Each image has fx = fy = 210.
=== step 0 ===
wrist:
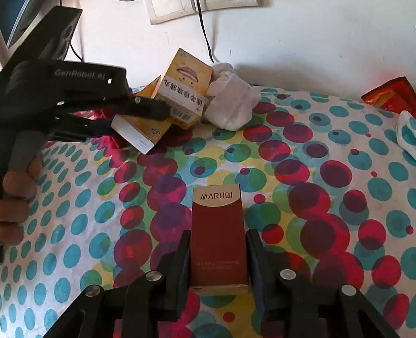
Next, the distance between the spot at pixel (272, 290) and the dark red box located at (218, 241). 3.8 cm.
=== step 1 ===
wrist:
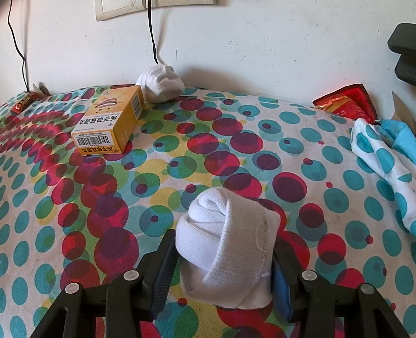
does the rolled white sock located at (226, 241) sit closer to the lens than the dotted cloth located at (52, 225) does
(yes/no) Yes.
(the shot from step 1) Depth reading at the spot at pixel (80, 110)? 25.1 cm.
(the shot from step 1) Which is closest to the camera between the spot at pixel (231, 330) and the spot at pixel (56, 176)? The spot at pixel (231, 330).
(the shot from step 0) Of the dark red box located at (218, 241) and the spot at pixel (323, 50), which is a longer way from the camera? The spot at pixel (323, 50).
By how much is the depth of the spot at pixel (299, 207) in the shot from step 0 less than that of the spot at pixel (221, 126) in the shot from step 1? 7.2 cm.
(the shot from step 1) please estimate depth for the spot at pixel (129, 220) 13.6 cm.
